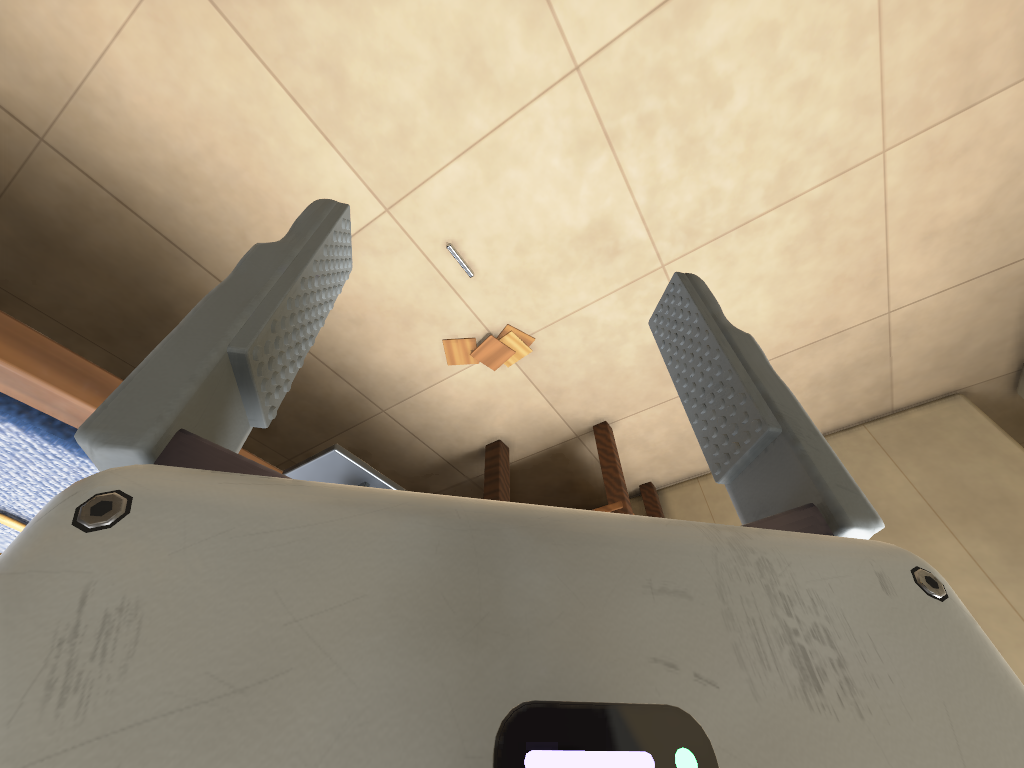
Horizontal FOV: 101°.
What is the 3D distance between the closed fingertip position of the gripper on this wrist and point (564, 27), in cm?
89.1

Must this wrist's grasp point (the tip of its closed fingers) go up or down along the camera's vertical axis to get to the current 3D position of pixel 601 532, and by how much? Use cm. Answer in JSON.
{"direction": "down", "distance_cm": 5.5}

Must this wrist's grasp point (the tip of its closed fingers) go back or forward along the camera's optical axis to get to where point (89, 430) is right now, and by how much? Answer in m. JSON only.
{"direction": "back", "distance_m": 0.083}

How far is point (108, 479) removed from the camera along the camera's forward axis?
0.139 ft

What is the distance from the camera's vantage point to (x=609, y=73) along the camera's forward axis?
825 millimetres

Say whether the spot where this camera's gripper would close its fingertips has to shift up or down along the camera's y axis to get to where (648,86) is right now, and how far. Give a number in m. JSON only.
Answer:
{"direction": "up", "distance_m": 0.553}

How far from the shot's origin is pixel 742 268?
1.116 meters

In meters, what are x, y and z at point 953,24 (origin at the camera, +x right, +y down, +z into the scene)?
(0.816, -0.664, 0.782)

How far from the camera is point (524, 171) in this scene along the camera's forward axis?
945mm

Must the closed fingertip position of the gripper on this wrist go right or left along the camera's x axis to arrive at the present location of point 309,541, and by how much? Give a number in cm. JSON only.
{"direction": "left", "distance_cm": 2.1}

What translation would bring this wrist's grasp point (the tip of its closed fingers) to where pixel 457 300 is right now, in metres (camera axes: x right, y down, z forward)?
(-0.152, -0.193, 1.029)

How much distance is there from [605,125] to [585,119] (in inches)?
1.76

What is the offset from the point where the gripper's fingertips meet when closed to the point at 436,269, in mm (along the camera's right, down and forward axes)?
(-198, -261, 964)

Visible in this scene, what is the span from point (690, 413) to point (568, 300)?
108.6cm

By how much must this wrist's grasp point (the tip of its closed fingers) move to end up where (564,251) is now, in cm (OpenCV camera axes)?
(13.2, -29.9, 93.5)

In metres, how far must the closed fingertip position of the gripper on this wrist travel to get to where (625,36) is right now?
0.912

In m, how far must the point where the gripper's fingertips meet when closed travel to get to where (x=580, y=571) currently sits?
0.112

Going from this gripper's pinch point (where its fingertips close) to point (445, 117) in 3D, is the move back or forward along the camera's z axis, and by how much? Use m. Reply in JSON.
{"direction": "forward", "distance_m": 0.730}

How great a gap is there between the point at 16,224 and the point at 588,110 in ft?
4.450

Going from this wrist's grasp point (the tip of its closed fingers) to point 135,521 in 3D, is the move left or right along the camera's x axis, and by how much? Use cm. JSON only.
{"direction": "left", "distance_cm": 3.6}
